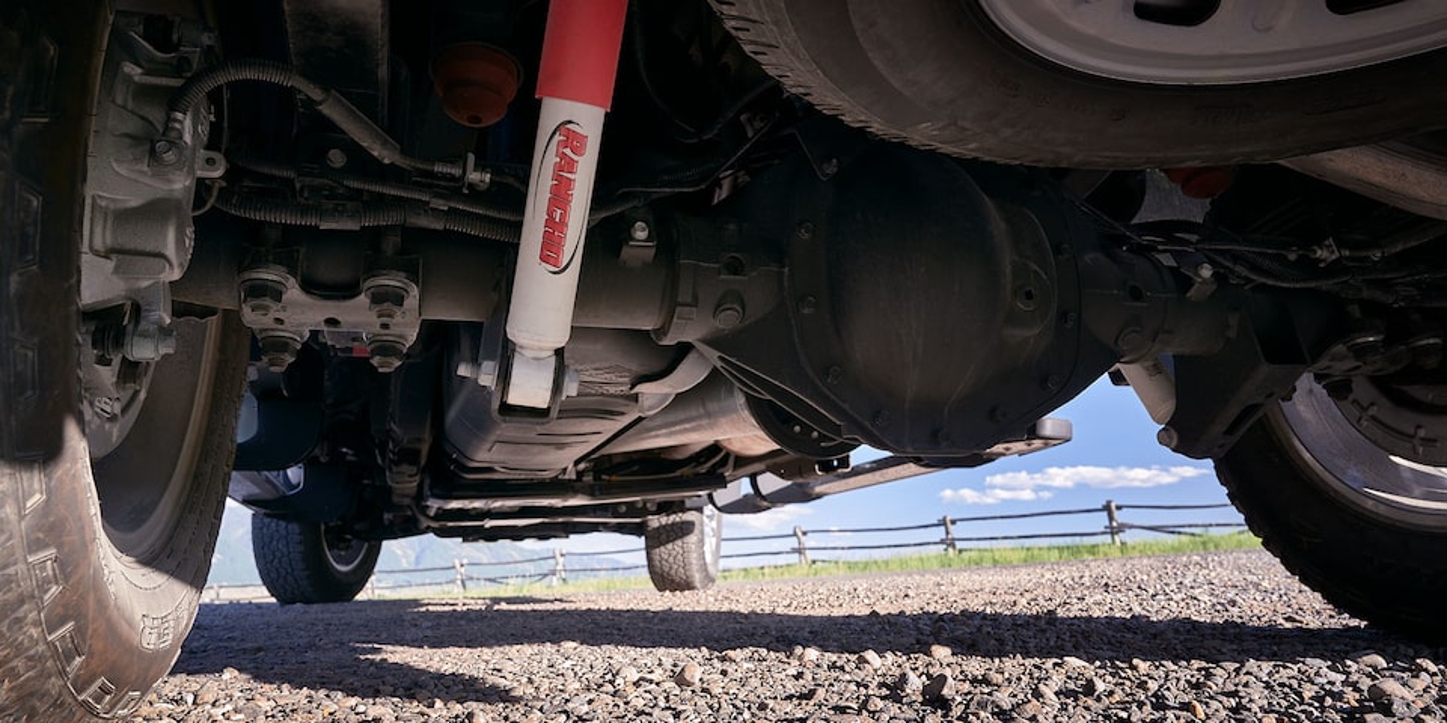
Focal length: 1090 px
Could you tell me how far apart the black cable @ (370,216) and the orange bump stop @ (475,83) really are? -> Roughly 188 millimeters in a straight line.
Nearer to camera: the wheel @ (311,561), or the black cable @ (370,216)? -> The black cable is in front.
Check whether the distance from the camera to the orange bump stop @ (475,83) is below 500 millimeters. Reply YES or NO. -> NO
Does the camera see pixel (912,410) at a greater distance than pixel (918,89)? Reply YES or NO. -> YES
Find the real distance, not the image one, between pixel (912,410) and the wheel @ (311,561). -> approx 2751 millimeters
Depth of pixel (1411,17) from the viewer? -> Its depth is about 961 millimeters.
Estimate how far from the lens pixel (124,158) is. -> Around 1010 millimeters.
